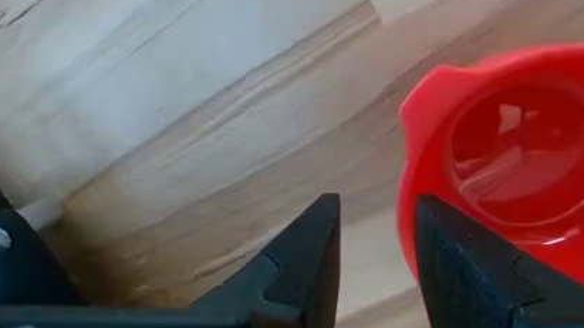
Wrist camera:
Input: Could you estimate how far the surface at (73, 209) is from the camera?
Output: It's about 203mm away.
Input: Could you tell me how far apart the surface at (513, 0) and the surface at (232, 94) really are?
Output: About 98mm apart.
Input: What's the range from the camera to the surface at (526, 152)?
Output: Roughly 136mm.
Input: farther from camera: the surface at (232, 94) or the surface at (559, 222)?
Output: Probably the surface at (232, 94).
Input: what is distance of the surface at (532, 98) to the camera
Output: Estimated at 129mm.
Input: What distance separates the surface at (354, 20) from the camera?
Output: About 146mm.
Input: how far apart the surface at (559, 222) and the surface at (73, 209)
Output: I get 186mm.
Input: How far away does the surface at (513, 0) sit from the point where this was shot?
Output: 131mm, roughly.
